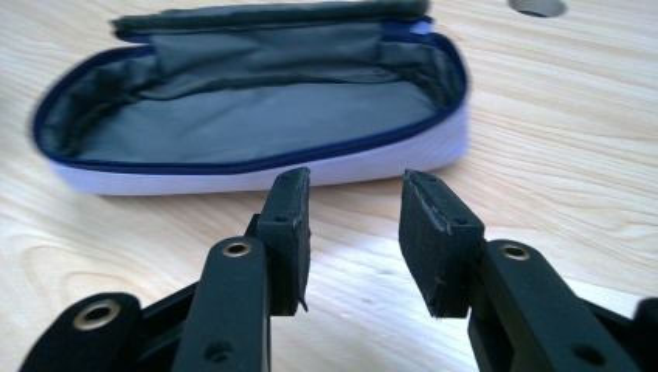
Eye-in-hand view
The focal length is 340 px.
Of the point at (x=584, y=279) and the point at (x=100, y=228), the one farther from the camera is the point at (x=100, y=228).
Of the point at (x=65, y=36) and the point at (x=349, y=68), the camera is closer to the point at (x=349, y=68).
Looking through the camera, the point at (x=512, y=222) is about 16.8 cm away.
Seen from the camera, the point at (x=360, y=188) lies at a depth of 18.4 cm.
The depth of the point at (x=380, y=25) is 21.5 cm.
